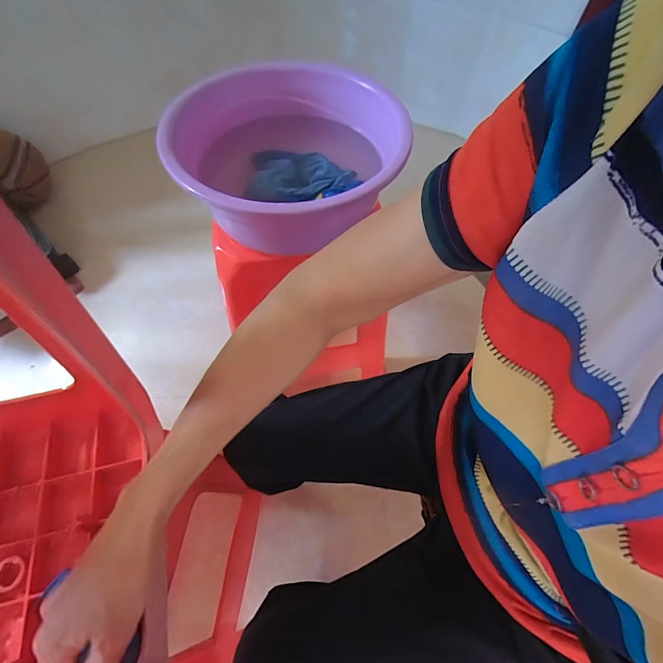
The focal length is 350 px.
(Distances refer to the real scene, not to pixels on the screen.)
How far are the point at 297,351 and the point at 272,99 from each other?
1.595ft

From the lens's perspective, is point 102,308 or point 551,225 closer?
point 551,225

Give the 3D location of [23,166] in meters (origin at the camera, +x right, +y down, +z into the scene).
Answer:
(-0.908, -0.486, 1.033)

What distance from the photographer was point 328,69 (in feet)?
1.791

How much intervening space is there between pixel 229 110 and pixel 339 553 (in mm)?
884

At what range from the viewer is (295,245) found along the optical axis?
19.18 inches

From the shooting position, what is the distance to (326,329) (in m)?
0.293

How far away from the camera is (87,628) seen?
0.741 ft

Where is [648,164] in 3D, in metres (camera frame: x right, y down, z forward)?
(0.131, -0.069, 0.145)

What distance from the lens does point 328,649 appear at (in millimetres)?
344

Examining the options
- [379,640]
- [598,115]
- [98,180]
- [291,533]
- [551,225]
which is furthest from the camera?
[98,180]

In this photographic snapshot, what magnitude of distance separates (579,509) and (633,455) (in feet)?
0.242

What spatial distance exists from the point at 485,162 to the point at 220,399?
0.761ft

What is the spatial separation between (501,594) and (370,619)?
0.439 feet

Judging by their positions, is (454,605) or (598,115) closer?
(598,115)

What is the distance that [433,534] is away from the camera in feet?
1.449

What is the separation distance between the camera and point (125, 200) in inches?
47.66

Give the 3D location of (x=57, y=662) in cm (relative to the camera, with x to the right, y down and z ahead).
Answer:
(-17.5, 21.1, 22.4)

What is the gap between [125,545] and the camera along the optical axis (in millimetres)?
235

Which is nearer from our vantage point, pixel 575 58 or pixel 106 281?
pixel 575 58

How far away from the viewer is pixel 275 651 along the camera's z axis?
13.55 inches

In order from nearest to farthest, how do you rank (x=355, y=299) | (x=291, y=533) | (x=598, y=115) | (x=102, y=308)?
(x=598, y=115) → (x=355, y=299) → (x=291, y=533) → (x=102, y=308)

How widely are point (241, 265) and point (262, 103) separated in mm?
272
